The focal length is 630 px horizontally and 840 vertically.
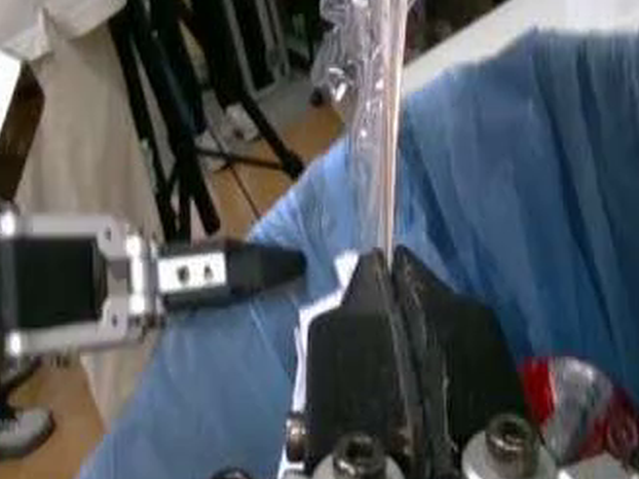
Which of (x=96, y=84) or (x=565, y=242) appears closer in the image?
(x=565, y=242)

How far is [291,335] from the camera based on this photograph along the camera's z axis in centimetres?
26.8

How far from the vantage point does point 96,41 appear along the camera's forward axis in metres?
0.91

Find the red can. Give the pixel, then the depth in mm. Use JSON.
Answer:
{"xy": [567, 396], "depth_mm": 180}

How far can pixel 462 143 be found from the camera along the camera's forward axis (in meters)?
0.23

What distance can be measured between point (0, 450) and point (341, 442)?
1.92 metres

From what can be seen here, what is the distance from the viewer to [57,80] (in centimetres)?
86.7

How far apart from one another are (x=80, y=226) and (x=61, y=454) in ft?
5.33

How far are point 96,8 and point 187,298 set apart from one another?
71.2 centimetres

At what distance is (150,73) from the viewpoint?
110.4 cm

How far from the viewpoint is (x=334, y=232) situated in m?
0.27

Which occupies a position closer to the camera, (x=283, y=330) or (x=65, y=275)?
(x=65, y=275)

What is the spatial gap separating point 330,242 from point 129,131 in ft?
2.51

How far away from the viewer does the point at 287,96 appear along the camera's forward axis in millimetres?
2915

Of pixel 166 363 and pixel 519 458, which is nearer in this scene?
pixel 519 458

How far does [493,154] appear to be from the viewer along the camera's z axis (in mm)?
227

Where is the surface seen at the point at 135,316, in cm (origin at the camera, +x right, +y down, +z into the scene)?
(-7.0, 2.2, 23.9)

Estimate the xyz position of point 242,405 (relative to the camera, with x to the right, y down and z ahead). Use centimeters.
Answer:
(-3.1, 5.1, 25.3)
